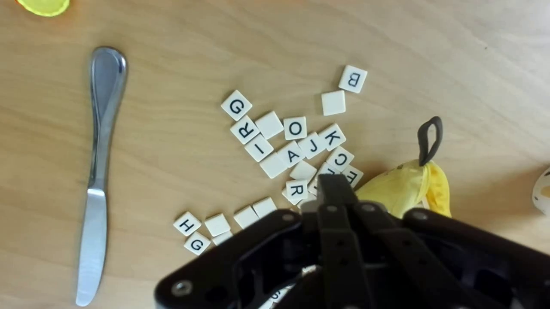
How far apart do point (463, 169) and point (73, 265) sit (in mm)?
380

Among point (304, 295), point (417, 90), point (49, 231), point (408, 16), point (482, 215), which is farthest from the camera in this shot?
point (482, 215)

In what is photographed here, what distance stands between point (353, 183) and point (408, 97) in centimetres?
8.7

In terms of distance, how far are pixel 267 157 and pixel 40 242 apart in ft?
0.730

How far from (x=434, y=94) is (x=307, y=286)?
0.234 m

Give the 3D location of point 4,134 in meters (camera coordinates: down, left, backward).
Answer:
(-0.018, 0.217, -0.251)

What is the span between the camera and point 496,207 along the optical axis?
31.3 cm

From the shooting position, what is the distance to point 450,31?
24.9cm

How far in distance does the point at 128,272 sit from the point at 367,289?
0.976 ft

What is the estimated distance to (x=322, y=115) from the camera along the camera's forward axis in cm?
26.5

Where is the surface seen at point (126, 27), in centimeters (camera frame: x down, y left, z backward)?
(-9.5, 11.0, -23.0)

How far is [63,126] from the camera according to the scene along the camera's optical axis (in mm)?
253

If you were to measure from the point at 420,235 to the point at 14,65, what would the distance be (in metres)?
0.289

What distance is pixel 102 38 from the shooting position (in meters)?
0.231

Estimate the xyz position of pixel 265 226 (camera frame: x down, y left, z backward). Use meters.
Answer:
(0.025, 0.004, -0.114)

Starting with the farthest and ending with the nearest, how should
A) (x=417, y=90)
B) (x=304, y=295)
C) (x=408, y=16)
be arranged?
(x=417, y=90) → (x=408, y=16) → (x=304, y=295)

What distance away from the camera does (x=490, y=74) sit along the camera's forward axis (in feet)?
0.866

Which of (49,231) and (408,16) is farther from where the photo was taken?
(49,231)

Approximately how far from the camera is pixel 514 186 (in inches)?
12.04

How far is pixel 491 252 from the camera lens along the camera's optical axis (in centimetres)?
9.9

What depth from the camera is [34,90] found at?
0.241 m

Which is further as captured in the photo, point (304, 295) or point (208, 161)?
point (208, 161)
